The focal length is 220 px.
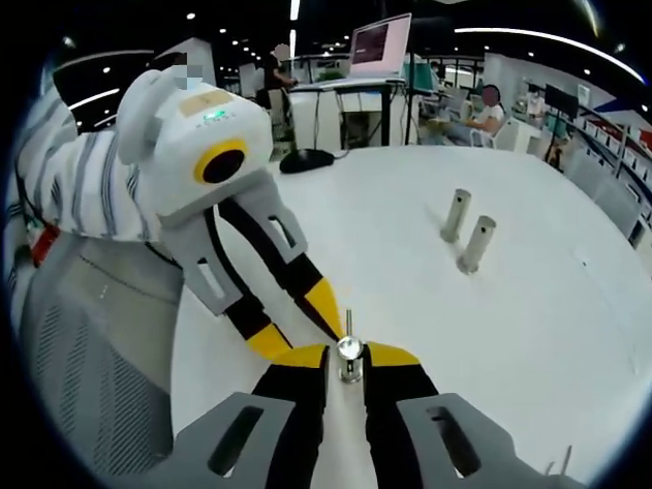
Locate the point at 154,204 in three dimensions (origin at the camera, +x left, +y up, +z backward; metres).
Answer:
(0.084, 0.020, -0.081)

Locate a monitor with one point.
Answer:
(380, 41)

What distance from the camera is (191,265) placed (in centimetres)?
10.8

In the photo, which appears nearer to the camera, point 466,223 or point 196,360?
point 196,360

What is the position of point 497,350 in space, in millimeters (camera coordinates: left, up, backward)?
(-149, -94, -130)

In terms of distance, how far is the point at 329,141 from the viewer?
5.657 ft

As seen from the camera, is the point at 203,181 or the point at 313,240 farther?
the point at 313,240

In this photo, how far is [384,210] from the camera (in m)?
0.289

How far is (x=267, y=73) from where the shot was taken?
2440 mm

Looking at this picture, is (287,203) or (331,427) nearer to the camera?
(331,427)

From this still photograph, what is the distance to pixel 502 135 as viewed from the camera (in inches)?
81.66

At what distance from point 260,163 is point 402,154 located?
43.1 cm

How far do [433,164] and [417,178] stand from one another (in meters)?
0.094

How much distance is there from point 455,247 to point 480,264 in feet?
0.125

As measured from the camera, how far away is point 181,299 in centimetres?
20.5

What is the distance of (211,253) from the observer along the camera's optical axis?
4.55 inches

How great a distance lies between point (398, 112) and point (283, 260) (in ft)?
6.495

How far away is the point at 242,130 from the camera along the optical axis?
0.257ft
